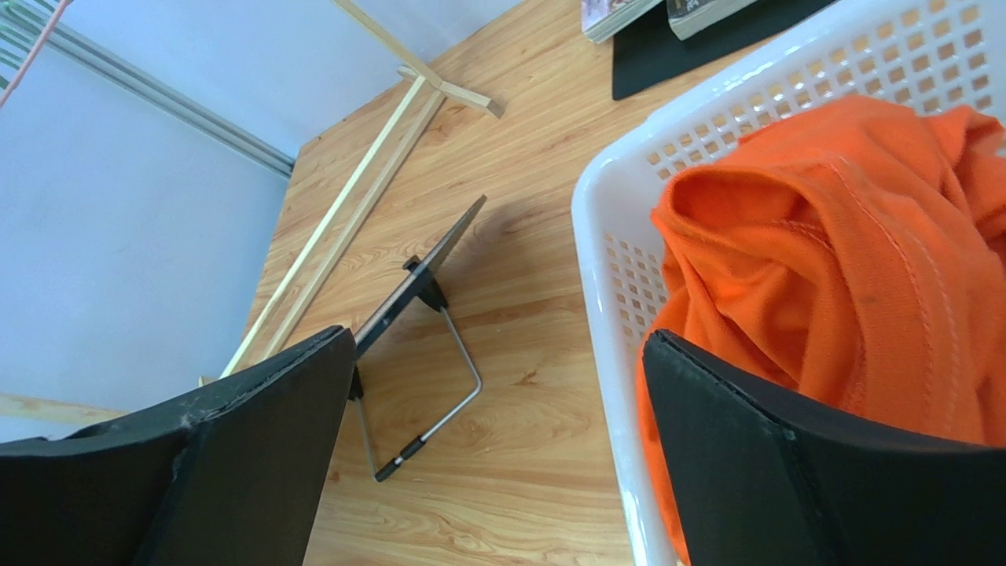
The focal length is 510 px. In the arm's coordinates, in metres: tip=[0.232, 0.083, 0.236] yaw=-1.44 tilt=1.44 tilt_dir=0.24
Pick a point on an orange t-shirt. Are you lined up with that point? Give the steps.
Orange t-shirt: pixel (833, 233)
Where the gripper would land, going straight down: (735, 456)
Offset right in the picture ≈ 0.089 m
Offset up in the picture ≈ 0.031 m
Picture right, in the arm's axes = (cos(yaw), sin(yaw)) = (cos(-1.44), sin(-1.44)) = (0.130, -0.991)
Picture up, in the arm's axes = (-sin(yaw), cos(yaw)) = (0.991, 0.130)
Move = offset right * picture right + offset up * picture up = 0.089 * (0.130, -0.991) + 0.031 * (0.991, 0.130) = (0.042, -0.084) m
New position = tip + move = (0.232, 0.083) + (0.042, -0.084) = (0.274, -0.001) m
Distance to move = sqrt(0.042^2 + (-0.084)^2) = 0.094 m
Lined up (within 0.02 m)? 0.094 >= 0.02, so no
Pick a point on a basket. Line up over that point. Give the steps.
Basket: pixel (902, 52)
Where the gripper would land, going straight down: (735, 456)
Offset right in the picture ≈ 0.143 m
Offset up in the picture ≈ 0.163 m
Picture right, in the arm's axes = (cos(yaw), sin(yaw)) = (cos(-1.44), sin(-1.44)) = (0.130, -0.991)
Picture up, in the arm's axes = (-sin(yaw), cos(yaw)) = (0.991, 0.130)
Move = offset right * picture right + offset up * picture up = 0.143 * (0.130, -0.991) + 0.163 * (0.991, 0.130) = (0.180, -0.121) m
New position = tip + move = (0.232, 0.083) + (0.180, -0.121) = (0.412, -0.038) m
Distance to move = sqrt(0.180^2 + (-0.121)^2) = 0.217 m
Lined up before moving (within 0.02 m)? 0.217 >= 0.02, so no
